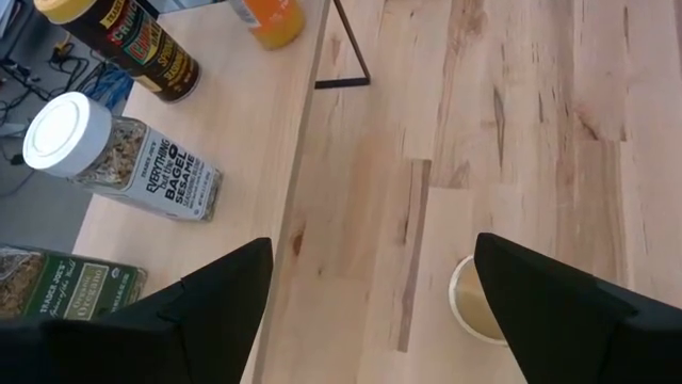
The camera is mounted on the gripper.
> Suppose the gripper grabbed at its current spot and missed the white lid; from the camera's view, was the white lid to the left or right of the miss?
Left
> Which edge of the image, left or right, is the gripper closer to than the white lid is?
Right
